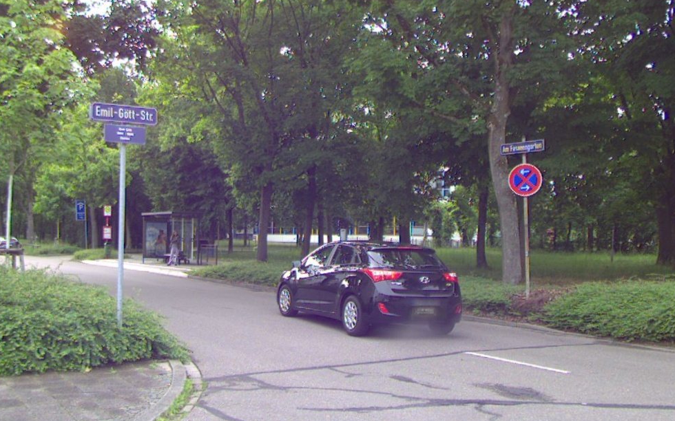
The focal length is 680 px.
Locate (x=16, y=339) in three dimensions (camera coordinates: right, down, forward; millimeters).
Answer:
(-3488, 1348, 6938)

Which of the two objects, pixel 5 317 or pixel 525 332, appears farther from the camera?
pixel 525 332

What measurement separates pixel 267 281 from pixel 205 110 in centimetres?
678

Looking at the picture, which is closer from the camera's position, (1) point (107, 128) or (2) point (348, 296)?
(1) point (107, 128)

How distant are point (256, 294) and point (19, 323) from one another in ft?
31.8

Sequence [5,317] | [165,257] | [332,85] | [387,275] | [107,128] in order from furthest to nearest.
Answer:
[165,257]
[332,85]
[387,275]
[107,128]
[5,317]

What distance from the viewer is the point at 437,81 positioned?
18631 millimetres

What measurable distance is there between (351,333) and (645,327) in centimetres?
471

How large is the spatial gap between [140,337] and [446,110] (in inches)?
514

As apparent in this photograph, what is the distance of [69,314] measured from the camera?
24.8ft

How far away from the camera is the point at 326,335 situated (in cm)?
992

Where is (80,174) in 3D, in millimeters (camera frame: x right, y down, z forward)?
(-15362, -2086, 38949)

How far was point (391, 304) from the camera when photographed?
10084mm

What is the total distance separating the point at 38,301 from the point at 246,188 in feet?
76.1

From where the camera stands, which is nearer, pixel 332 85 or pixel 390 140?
pixel 332 85

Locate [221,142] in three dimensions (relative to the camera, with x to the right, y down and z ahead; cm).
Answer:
(-405, -225, 2318)

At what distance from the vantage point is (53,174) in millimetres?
50966

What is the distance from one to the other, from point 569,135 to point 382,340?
37.1ft

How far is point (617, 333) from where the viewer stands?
38.2ft

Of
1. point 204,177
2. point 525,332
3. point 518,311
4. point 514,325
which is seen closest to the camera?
point 525,332

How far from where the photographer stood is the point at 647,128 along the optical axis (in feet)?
79.9

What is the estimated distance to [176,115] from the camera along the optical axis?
123ft

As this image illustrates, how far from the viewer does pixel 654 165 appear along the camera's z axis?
1196 inches
